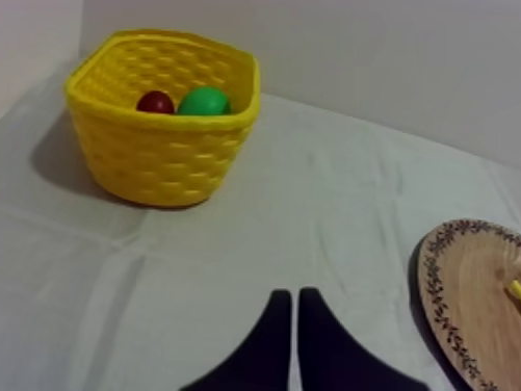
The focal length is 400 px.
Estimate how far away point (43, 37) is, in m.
0.494
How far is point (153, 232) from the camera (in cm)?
35.9
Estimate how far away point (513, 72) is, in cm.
58.1
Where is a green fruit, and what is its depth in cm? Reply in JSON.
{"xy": [204, 102], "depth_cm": 42.3}
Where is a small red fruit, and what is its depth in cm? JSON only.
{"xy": [156, 102], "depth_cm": 40.7}
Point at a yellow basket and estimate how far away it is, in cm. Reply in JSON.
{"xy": [158, 155], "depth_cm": 32.6}
